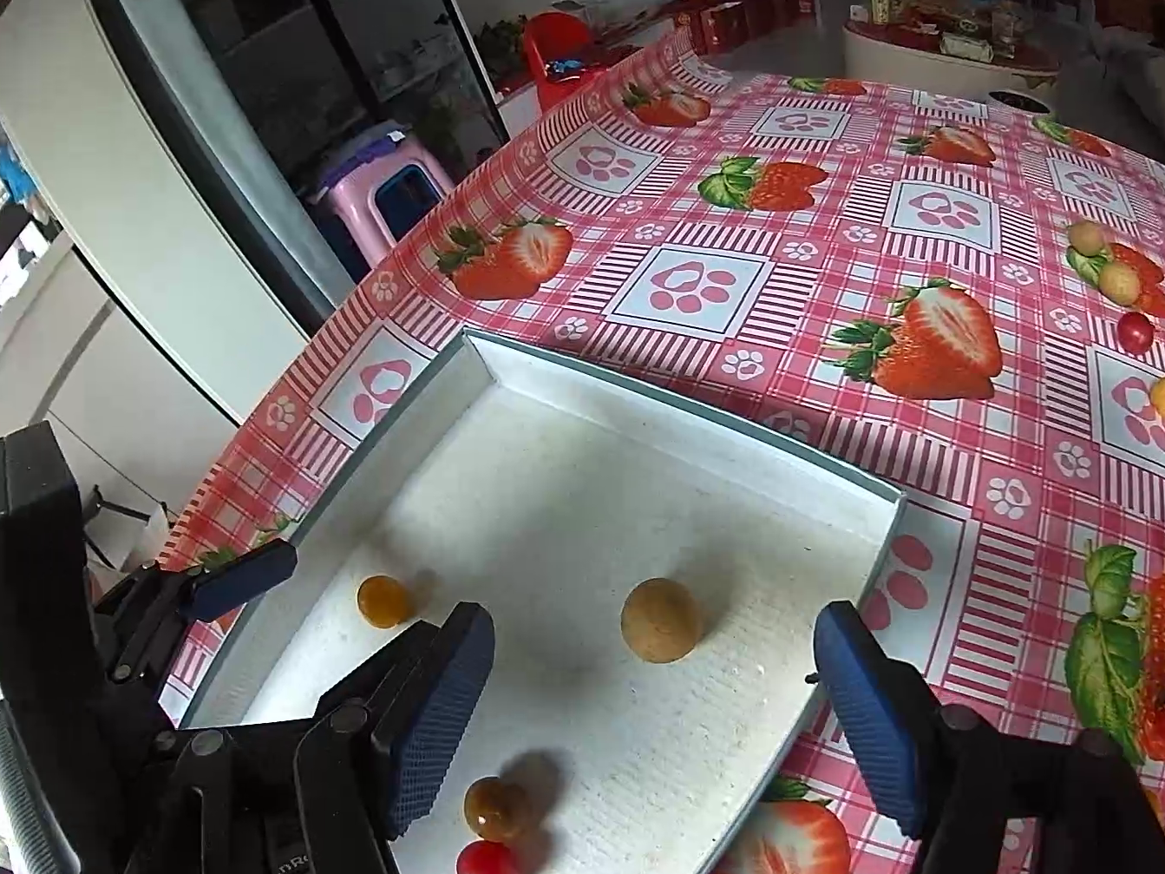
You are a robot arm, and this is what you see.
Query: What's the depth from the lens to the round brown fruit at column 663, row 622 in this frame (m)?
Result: 0.157 m.
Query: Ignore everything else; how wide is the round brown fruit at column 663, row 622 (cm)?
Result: 2.6 cm.
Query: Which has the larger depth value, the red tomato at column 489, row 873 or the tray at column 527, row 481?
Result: The tray.
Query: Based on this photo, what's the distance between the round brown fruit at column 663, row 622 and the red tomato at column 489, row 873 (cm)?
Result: 10.0 cm.
